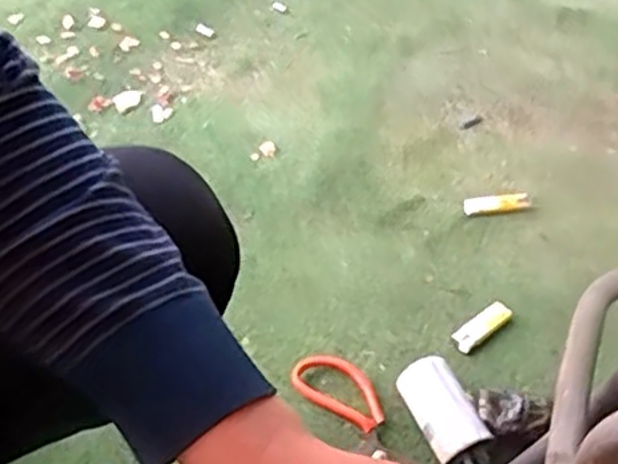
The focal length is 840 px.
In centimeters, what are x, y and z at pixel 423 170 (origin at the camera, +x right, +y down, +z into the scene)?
(14.7, -7.8, 107.6)

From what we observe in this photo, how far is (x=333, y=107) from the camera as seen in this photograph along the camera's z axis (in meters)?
1.180

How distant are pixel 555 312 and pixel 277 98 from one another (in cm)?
52.4

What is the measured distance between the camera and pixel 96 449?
0.741 meters

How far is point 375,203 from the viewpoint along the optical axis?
3.345 ft

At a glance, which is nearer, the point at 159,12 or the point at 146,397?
the point at 146,397

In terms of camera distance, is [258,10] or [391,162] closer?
[391,162]

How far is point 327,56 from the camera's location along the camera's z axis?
1268mm

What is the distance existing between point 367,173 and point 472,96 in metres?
0.234

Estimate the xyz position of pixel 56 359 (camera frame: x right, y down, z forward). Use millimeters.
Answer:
(-115, 59, 387)

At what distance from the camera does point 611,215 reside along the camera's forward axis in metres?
1.000

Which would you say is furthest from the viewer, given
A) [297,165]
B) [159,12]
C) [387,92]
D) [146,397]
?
[159,12]

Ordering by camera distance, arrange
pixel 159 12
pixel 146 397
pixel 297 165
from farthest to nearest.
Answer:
1. pixel 159 12
2. pixel 297 165
3. pixel 146 397

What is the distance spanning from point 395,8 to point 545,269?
60.4 cm

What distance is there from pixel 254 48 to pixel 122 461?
0.744 m

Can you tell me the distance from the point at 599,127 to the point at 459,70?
0.223m

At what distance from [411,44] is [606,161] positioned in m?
0.364

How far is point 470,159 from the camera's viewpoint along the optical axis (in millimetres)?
1087

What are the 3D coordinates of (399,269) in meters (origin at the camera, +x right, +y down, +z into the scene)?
(0.100, 0.042, 0.922)

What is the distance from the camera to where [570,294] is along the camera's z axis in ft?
2.988

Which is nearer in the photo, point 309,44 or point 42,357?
point 42,357

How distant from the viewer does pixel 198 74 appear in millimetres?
1253

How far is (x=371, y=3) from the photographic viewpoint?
4.534 ft
